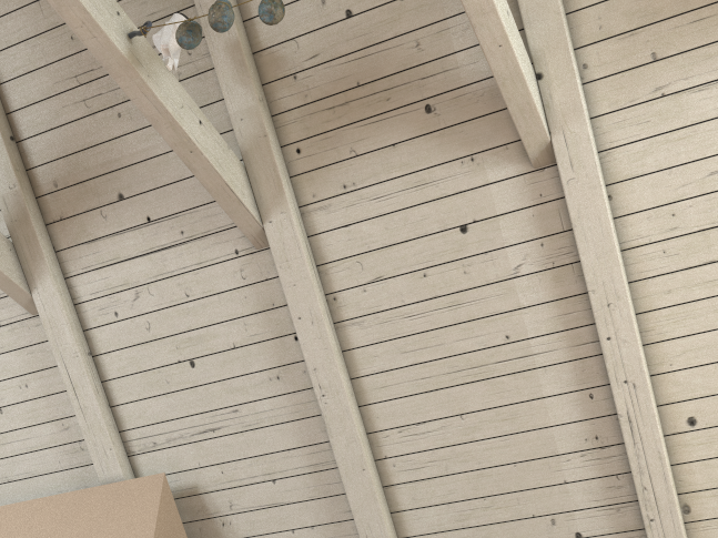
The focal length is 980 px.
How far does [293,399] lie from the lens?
2103 millimetres

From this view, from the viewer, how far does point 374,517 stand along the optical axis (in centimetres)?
203

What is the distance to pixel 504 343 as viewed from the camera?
1.93 meters

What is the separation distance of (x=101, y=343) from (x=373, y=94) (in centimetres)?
85

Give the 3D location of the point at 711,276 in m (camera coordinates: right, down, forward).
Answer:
(0.64, 0.01, 1.78)

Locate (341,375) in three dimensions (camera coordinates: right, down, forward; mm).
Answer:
(-37, 219, 2013)

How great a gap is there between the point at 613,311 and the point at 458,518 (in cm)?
56

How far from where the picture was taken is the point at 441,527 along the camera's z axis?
2.03 metres

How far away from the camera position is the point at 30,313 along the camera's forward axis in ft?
7.52

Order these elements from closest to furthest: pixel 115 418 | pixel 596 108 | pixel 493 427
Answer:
1. pixel 596 108
2. pixel 493 427
3. pixel 115 418

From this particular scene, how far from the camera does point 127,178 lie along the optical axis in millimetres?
2160

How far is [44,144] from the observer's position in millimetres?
2216

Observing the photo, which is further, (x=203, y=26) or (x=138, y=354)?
(x=138, y=354)

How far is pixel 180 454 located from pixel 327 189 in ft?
2.33

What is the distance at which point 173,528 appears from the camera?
214cm

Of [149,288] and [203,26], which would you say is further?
[149,288]

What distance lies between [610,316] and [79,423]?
1.23 metres

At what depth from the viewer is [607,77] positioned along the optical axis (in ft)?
5.91

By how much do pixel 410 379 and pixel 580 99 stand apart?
0.64m

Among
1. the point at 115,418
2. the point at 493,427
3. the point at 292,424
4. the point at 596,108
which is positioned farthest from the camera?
the point at 115,418

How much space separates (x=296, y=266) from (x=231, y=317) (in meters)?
0.22

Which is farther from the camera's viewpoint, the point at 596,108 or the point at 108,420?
the point at 108,420

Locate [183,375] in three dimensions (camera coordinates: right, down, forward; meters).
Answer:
(-0.39, 0.24, 2.19)
